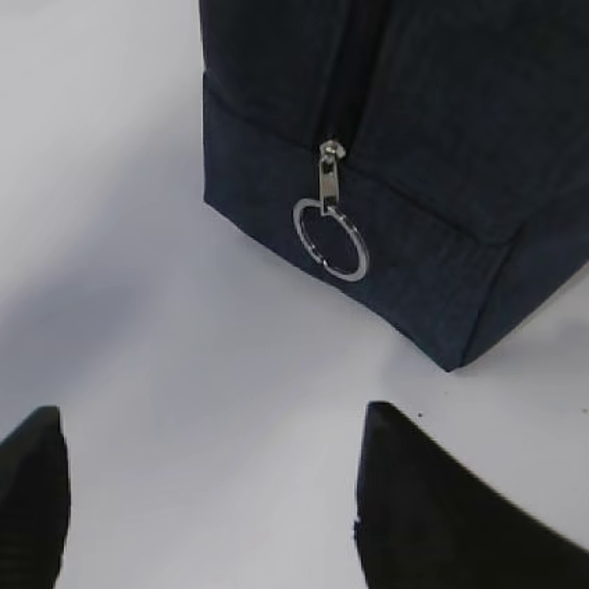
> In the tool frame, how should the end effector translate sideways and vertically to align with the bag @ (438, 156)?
0.059m to the right, 0.037m up.
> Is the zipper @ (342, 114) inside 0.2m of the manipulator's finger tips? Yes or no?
Yes.
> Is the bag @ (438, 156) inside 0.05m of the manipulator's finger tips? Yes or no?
No.
